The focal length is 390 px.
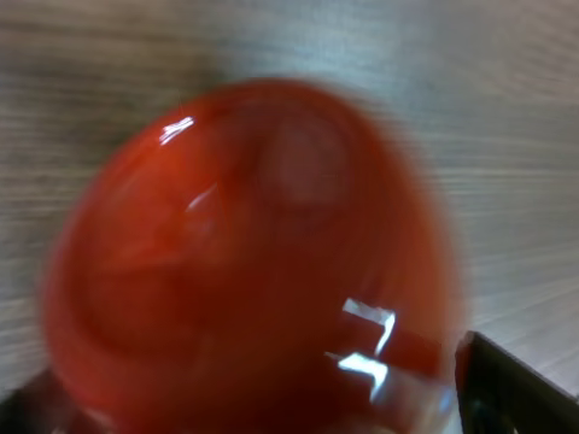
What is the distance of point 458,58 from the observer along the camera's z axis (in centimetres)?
10.6

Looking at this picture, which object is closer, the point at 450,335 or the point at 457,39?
the point at 457,39

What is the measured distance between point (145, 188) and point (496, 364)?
7.7 cm

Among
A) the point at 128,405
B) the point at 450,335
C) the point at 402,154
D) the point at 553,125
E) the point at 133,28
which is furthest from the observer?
the point at 450,335

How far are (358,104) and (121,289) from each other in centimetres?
7.0

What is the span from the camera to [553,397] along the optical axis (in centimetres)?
6.5

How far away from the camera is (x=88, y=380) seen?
7.6 cm

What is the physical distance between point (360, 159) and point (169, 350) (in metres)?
0.065

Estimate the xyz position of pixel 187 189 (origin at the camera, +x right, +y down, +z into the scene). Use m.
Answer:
(-0.021, -0.005, 0.080)

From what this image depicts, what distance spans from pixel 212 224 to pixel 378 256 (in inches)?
2.13

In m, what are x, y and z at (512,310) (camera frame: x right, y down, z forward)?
(0.134, 0.056, 0.232)

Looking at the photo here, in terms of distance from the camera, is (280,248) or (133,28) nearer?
(133,28)

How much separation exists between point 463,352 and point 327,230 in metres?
0.042

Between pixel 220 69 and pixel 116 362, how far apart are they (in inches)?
2.56

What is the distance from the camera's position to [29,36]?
0.202 feet

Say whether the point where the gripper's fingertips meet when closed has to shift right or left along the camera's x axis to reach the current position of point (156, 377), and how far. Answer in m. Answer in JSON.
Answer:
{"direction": "left", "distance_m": 0.031}

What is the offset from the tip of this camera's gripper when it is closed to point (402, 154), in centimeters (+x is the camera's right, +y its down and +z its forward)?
(3.3, -5.2, 2.0)

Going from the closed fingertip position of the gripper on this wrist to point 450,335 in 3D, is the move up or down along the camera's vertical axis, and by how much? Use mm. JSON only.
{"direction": "down", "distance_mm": 28}

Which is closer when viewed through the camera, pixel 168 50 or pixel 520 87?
pixel 168 50

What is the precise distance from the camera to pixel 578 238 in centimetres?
22.3

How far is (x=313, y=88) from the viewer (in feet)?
0.291

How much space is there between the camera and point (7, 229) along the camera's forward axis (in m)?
0.075

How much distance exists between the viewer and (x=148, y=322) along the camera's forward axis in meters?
0.085

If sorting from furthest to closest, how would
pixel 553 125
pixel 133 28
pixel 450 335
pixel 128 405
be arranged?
pixel 450 335, pixel 553 125, pixel 128 405, pixel 133 28

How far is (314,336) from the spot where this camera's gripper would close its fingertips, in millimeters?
18

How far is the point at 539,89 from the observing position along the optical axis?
0.131 metres

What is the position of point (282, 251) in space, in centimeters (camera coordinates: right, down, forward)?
(-0.2, 0.8, 9.5)
